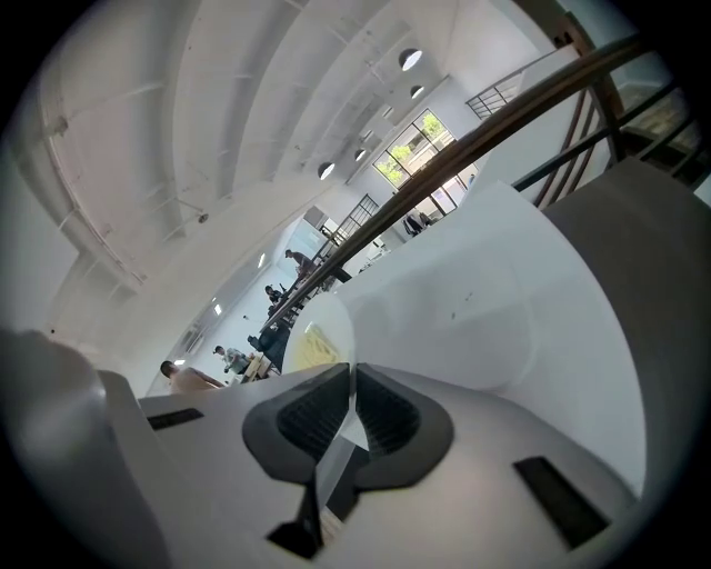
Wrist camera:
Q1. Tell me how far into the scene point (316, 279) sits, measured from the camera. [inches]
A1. The depth is 43.8 inches.

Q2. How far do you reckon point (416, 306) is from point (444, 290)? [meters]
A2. They're about 0.033 meters apart.

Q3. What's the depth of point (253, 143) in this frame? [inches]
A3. That's 105.7 inches.

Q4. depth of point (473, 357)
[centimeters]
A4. Roughly 8.6 centimeters.

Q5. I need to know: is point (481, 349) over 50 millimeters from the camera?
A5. yep

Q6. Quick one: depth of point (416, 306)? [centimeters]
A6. I'd estimate 16.3 centimeters.

